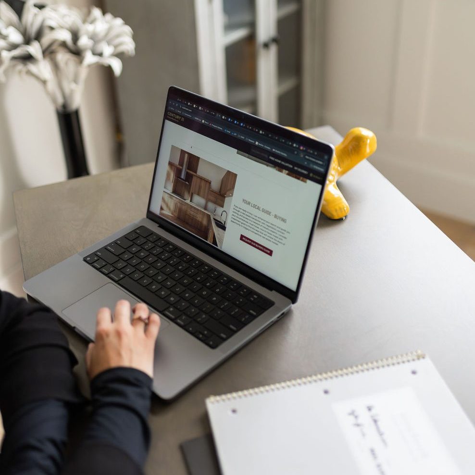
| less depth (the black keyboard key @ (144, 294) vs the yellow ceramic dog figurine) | black keyboard key |
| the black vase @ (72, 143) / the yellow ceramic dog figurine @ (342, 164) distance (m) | 0.79 |
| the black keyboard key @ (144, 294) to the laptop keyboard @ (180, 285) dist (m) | 0.05 |
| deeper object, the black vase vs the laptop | black vase |
